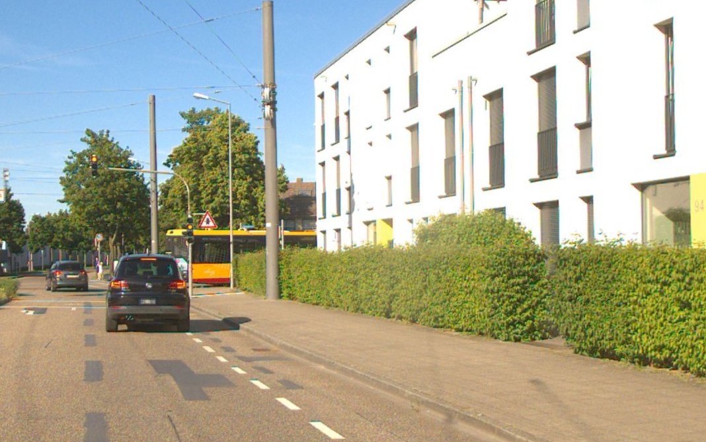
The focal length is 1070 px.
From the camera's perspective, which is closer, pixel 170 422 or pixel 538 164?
pixel 170 422

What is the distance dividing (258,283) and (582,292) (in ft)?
90.8

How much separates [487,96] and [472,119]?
0.83 metres

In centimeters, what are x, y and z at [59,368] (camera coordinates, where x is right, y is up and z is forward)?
(-412, -196, 1465)

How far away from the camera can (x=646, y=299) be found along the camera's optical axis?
45.1ft

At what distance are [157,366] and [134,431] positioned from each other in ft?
19.0

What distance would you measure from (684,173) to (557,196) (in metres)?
5.12

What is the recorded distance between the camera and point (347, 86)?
42.8m

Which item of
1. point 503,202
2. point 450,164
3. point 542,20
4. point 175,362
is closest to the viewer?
point 175,362

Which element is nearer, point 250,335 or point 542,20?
point 250,335

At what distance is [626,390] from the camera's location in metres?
11.2

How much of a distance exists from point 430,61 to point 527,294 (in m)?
16.0

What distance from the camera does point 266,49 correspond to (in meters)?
37.5

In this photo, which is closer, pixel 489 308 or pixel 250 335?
pixel 489 308

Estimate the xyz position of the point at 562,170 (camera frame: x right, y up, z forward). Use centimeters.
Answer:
(461, 105, 2417)

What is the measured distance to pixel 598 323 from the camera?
1497 cm

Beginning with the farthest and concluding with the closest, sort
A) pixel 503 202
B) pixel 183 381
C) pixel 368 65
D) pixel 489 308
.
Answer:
1. pixel 368 65
2. pixel 503 202
3. pixel 489 308
4. pixel 183 381

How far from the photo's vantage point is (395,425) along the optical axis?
983cm

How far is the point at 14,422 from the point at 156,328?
13.8m

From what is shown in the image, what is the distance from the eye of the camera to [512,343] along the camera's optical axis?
54.7 ft

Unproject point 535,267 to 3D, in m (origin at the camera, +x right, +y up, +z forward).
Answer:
(2.95, -0.73, 17.68)

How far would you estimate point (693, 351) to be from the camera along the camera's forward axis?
42.1ft

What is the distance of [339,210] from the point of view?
1770 inches
